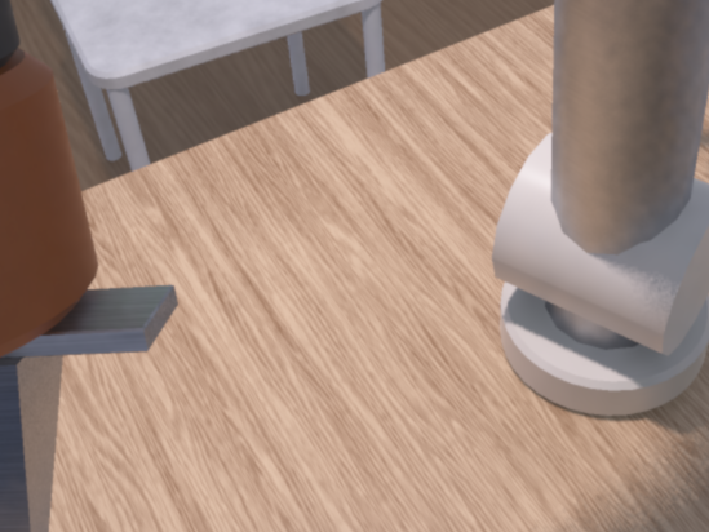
- From where this photo was taken, how far away is the surface at (397, 523) in cm? Tell me briefly.
- The camera is 65.3 centimetres from the surface at (397, 523).
- From where this photo was taken, how far away is the surface at (629, 26) in cm? Tell me briefly.
- The camera is 48.7 centimetres from the surface at (629, 26).
- From where this photo was taken, how far away is the surface at (376, 434) in cm? Tell me briefly.
- The camera is 69.6 centimetres from the surface at (376, 434).
- From where this photo was taken, how far away is the surface at (601, 305) in cm? Tell me briefly.
- The camera is 63.1 centimetres from the surface at (601, 305).
- From where this photo was taken, how far away is the surface at (379, 280) in cm? Tell me briefly.
- The camera is 78.3 centimetres from the surface at (379, 280).
- From where this photo was taken, how far away is the surface at (260, 260) in cm? Tell me briefly.
- The camera is 80.5 centimetres from the surface at (260, 260).
- 100 centimetres — is the surface at (660, 397) closer than that to the camera?
- yep
- Measure the straight-line distance from the surface at (601, 305) to the surface at (376, 434). Give it in cm. Tell me briefly.
- Close to 16.7 centimetres.
